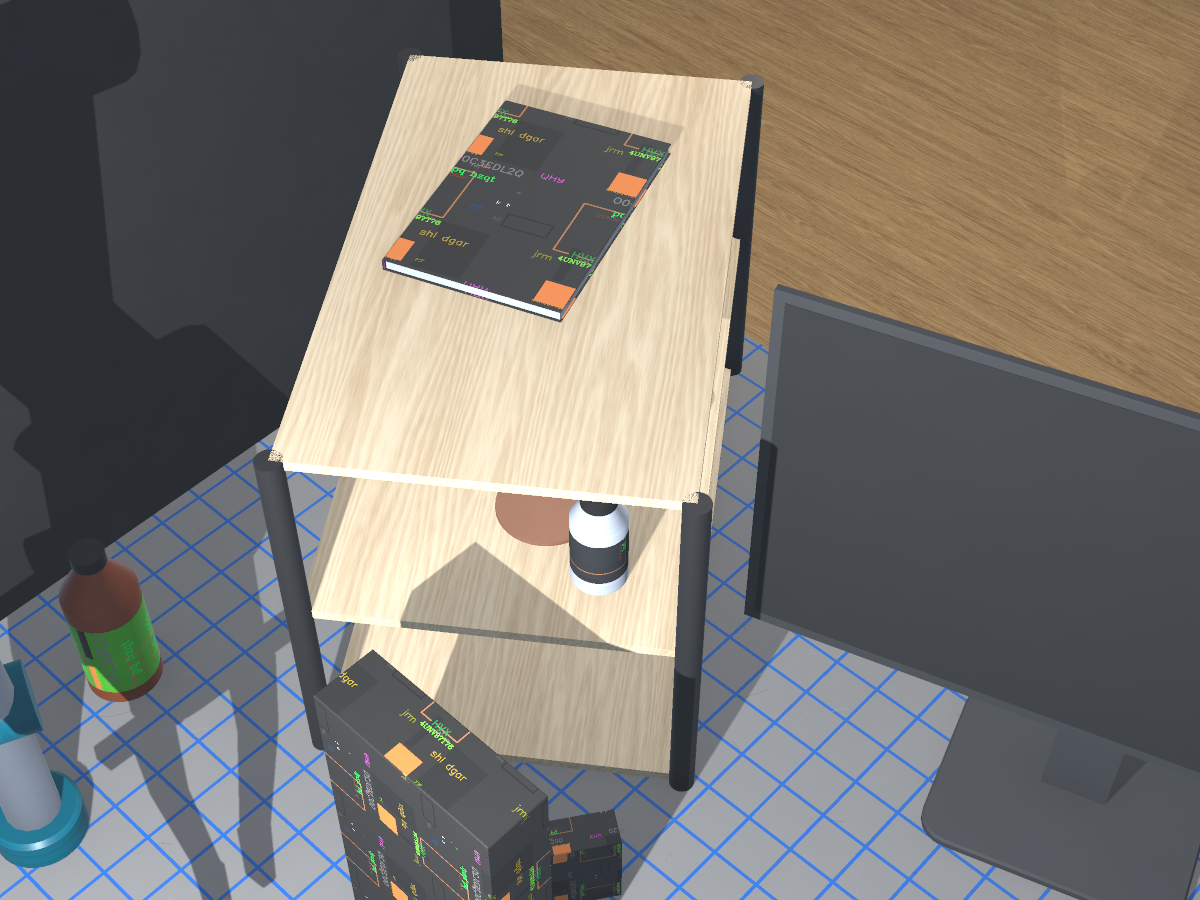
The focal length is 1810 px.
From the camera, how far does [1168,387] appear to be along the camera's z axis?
2.786m

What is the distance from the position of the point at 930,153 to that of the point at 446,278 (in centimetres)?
192.6

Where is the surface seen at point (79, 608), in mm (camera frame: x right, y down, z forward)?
(-436, 133, 1515)

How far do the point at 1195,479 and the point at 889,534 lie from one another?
0.253 metres

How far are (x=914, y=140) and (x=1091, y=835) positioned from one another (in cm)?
191.8

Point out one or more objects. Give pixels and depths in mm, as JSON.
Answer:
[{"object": "box", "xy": [586, 857], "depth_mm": 1418}]

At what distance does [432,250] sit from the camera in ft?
4.755

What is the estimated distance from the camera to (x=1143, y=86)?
10.861ft

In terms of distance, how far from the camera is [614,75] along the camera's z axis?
5.340 feet

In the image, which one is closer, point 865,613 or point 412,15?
point 865,613

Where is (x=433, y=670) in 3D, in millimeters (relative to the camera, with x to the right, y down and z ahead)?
(-149, 197, 1615)

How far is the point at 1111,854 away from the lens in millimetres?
1487

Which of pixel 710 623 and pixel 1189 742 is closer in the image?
pixel 1189 742

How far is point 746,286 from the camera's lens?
1.793 metres

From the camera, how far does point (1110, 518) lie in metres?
1.276

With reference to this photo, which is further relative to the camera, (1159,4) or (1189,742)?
(1159,4)

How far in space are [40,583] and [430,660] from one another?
1.559 feet

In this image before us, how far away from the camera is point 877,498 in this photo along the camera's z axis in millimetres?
1368
